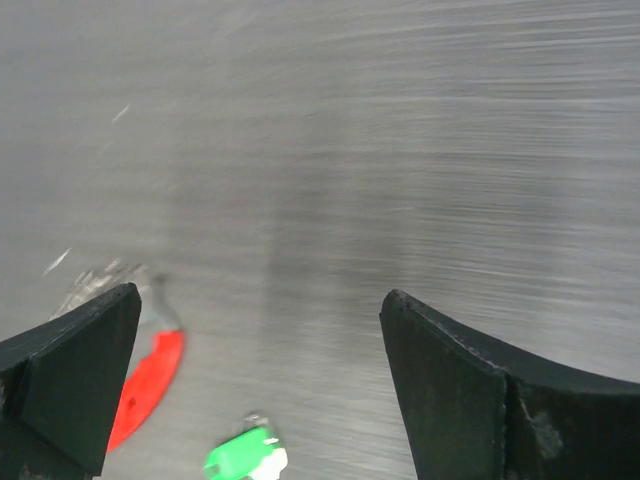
- Checking alignment with the red curved strip seen at (143, 390): does the arm go left or right? Format: JSON
- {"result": "left"}
- Is the red curved strip seen at (143, 390) still farther away than 0.7 inches along the line the tool tip is pointing? Format: JSON
- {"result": true}
